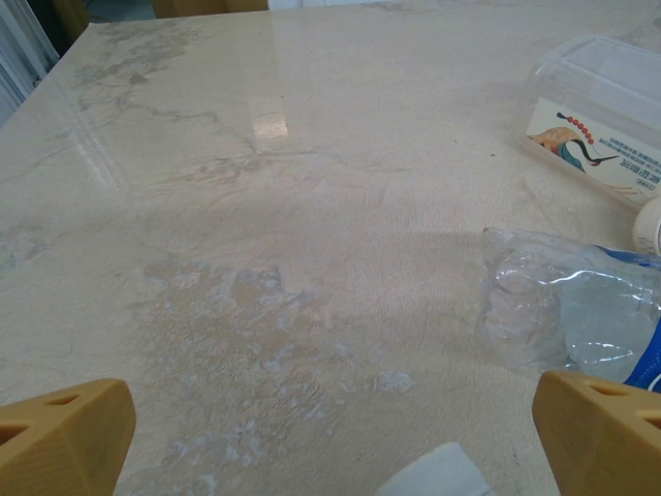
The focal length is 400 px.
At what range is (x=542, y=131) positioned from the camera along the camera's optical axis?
22.7cm

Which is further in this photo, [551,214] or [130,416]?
[551,214]

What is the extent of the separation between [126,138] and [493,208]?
0.251 metres

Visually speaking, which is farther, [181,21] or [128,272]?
[181,21]

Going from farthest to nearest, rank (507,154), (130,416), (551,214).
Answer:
(507,154)
(551,214)
(130,416)

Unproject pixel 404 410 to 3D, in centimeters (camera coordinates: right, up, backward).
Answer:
(3.1, -6.5, -15.7)

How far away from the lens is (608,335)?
5.14 inches

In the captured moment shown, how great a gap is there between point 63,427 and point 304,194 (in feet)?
0.589

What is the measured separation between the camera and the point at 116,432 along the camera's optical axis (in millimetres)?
90

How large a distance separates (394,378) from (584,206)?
14.7cm

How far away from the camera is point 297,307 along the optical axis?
0.190 metres

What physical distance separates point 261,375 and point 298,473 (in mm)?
41

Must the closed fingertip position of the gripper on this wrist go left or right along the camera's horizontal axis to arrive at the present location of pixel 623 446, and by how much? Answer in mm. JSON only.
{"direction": "right", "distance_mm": 46}

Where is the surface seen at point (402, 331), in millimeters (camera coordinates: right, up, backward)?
(34, -38, -179)

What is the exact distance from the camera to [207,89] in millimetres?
324

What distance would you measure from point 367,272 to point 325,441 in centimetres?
8.1

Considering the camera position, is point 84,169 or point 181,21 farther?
point 181,21

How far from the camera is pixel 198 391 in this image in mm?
167

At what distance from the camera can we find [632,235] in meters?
0.190

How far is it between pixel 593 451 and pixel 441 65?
0.318 meters

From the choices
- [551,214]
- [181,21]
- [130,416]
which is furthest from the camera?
[181,21]

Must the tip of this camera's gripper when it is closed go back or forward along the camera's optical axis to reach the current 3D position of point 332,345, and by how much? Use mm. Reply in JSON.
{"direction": "forward", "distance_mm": 83}

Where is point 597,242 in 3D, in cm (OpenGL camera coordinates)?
(13.8, 0.2, -20.3)

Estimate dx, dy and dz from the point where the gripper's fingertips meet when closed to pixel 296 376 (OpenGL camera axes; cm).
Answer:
(-1.3, -2.1, -7.5)

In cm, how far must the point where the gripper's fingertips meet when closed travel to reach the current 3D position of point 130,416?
4.8

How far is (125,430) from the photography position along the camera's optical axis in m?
0.094

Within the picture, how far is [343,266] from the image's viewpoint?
20.4 centimetres
